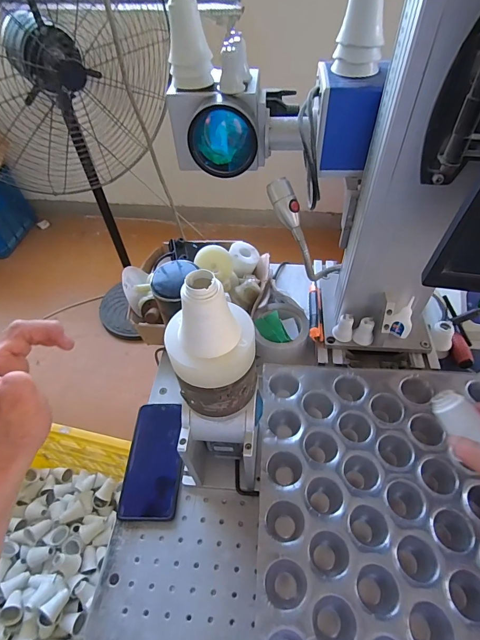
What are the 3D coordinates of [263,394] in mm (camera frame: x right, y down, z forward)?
(36, 110, 508)

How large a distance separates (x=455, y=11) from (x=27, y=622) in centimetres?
139.9

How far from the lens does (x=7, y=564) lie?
989 millimetres

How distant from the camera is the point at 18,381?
26.5 cm

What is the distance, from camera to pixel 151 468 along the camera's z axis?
48.4cm

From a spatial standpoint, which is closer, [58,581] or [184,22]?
[184,22]

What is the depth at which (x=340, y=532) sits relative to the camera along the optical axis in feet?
1.275

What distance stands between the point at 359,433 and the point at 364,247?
26.2 cm

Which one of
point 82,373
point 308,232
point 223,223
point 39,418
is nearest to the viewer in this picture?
point 39,418

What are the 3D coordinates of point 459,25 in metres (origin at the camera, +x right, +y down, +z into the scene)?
(0.181, -0.240, 0.291)

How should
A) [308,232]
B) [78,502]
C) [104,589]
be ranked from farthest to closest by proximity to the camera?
1. [308,232]
2. [78,502]
3. [104,589]

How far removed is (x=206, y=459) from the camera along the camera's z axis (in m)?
0.483

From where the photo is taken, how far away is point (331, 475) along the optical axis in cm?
43.3

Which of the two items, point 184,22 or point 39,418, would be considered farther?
point 184,22

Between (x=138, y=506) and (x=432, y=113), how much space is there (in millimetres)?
564

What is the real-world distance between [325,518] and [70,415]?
1521 mm

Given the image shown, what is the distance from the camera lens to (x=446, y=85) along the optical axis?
1.053 ft

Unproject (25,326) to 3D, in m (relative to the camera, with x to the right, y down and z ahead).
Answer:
(-0.181, 0.007, 0.303)

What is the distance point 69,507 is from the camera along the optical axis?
3.605ft

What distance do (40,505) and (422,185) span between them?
136.8cm

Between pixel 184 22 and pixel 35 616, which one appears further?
pixel 35 616

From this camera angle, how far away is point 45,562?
1.002 metres

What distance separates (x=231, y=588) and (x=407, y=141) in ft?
1.756
